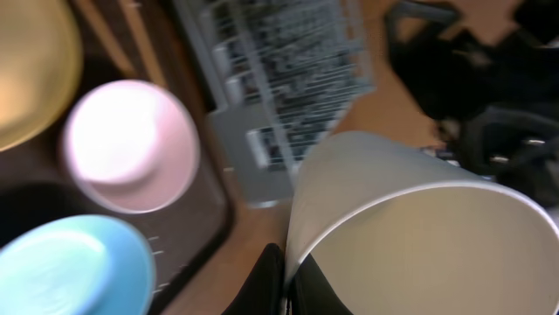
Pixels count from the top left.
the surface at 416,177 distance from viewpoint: 6.9 cm.
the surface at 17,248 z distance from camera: 21.1 cm.
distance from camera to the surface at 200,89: 37.3 cm.
